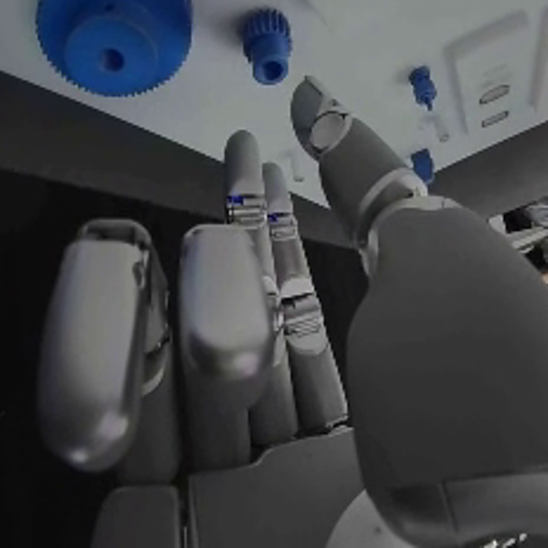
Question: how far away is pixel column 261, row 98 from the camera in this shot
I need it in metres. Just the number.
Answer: 0.169

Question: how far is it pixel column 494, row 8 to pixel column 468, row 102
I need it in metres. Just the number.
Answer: 0.072

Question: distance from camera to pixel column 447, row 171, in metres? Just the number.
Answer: 0.308

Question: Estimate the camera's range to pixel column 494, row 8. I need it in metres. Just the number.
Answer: 0.112

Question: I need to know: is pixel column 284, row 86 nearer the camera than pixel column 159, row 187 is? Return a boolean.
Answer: true

